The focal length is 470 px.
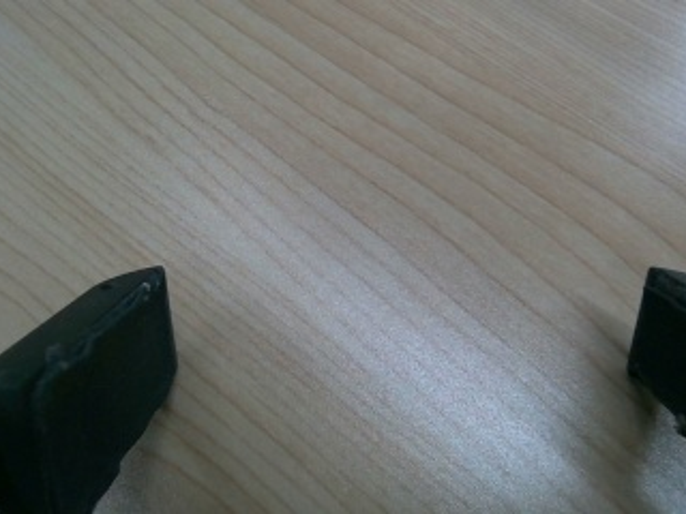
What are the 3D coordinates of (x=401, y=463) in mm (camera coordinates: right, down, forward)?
(11, 40, 89)

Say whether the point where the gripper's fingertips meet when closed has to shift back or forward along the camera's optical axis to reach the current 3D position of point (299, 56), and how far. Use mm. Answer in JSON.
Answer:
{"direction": "forward", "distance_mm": 26}

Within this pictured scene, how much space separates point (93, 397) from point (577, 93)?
13.6cm

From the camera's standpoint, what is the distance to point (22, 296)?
4.23 inches

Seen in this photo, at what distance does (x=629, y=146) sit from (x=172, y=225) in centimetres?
11.9

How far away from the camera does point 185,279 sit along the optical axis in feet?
0.354

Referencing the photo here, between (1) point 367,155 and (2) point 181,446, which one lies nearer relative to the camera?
(2) point 181,446

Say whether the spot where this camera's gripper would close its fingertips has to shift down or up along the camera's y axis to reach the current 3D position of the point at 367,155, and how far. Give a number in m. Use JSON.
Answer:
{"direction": "up", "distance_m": 0.033}

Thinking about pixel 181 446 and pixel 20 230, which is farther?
pixel 20 230

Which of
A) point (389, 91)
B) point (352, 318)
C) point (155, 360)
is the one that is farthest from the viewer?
point (389, 91)

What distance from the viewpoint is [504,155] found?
120 millimetres

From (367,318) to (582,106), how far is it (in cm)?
8.6

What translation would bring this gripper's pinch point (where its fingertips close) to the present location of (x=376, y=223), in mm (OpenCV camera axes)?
(-5, -14, 0)

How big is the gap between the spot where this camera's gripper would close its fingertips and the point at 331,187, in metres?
0.029

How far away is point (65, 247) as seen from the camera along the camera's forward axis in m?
0.113

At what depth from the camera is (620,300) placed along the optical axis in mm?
101

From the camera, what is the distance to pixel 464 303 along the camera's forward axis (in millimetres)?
103

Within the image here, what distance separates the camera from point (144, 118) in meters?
0.129

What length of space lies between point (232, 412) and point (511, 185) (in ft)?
0.276

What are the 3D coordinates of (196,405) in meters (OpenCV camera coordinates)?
(-0.030, 0.030, 0.096)

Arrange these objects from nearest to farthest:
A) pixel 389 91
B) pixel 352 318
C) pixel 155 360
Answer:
1. pixel 155 360
2. pixel 352 318
3. pixel 389 91

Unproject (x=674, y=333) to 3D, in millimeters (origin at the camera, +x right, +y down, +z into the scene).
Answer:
(53, 12, 72)

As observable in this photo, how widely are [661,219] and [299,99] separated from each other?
3.88 inches

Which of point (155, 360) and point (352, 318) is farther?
point (352, 318)

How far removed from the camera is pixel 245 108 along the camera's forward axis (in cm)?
13.0

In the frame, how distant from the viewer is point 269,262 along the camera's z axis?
109 mm
